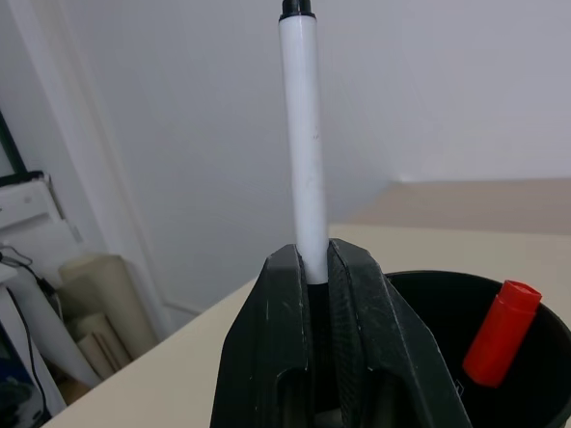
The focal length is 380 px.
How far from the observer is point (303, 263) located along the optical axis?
90 millimetres

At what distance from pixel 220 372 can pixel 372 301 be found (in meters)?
0.029

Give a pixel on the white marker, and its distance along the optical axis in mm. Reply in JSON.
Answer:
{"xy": [300, 133], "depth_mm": 90}

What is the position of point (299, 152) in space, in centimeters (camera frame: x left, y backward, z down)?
(-0.3, -9.1, -1.4)

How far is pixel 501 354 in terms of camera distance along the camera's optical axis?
154 mm

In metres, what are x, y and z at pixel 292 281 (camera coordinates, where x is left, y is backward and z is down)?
(-0.001, -0.075, 0.013)

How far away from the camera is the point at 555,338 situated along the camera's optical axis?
141 mm

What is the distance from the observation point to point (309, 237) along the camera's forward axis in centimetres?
9.1

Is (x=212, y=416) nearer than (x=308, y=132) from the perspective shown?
Yes

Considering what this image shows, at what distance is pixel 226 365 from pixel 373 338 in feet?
0.080

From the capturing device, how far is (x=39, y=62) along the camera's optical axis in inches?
40.58

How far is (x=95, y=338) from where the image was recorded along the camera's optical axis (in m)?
1.160

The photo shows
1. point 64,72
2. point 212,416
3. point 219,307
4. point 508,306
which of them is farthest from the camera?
point 64,72

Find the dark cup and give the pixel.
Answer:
(533, 343)

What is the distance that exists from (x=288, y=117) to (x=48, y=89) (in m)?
1.213

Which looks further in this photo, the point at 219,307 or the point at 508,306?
the point at 219,307

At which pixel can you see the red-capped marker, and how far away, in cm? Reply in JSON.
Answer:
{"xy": [497, 333], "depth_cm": 15.3}

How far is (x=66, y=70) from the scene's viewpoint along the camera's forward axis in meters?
1.077

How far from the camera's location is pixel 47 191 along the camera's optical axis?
51.84 inches

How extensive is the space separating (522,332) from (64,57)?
1272 millimetres
